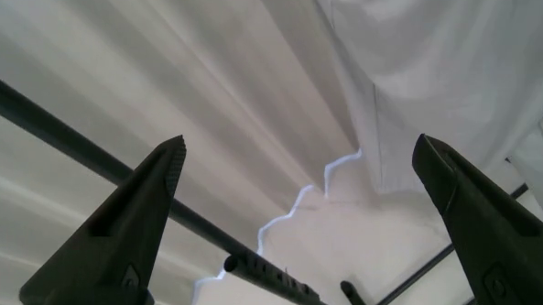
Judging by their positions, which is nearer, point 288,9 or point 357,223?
point 288,9

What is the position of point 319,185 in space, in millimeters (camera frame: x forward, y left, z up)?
(1258, -201, -141)

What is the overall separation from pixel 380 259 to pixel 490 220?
101.6 centimetres

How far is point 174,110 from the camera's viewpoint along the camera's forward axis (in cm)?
88.8

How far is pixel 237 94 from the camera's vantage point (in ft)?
3.075

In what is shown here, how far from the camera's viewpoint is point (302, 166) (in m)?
1.177

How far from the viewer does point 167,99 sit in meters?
0.864

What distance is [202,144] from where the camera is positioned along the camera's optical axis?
0.984 metres

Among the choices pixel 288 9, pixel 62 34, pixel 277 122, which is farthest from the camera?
pixel 277 122

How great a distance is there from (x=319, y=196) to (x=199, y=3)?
0.869 m

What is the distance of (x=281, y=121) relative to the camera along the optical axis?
3.523 ft

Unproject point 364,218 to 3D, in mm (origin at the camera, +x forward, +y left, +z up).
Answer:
(1121, -354, -252)

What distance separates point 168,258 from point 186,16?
2.861ft

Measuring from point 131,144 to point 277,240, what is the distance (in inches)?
27.98

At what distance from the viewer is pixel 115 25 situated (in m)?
0.727

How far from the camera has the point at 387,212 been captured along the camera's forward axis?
3.572ft

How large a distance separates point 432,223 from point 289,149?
55.1 cm

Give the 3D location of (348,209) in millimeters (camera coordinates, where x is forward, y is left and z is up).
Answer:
(1178, -305, -227)

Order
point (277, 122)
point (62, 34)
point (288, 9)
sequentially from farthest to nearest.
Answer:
point (277, 122) → point (288, 9) → point (62, 34)

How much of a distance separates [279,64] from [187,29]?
29.9cm

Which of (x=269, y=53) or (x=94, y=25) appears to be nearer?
(x=94, y=25)

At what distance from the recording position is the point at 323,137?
3.930 feet

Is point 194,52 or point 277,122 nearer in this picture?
point 194,52
